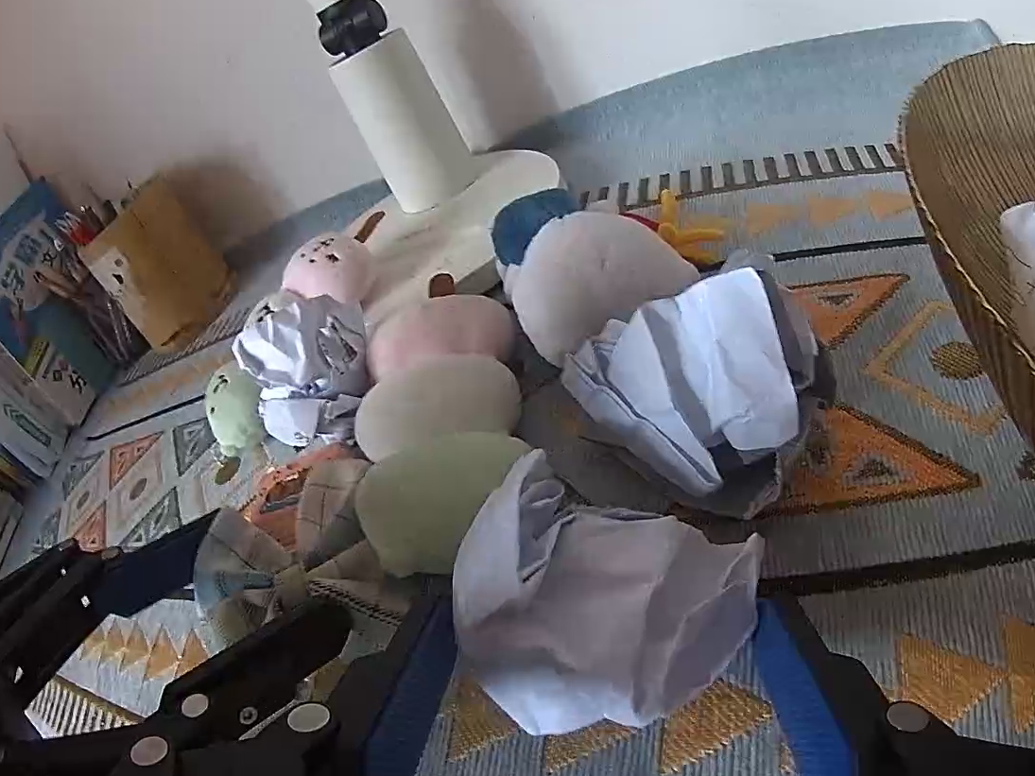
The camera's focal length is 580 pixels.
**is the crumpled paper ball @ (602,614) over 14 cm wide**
No.

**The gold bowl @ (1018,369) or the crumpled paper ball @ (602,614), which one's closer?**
The gold bowl.

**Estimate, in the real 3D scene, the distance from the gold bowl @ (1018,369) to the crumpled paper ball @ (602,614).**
Around 80 mm.

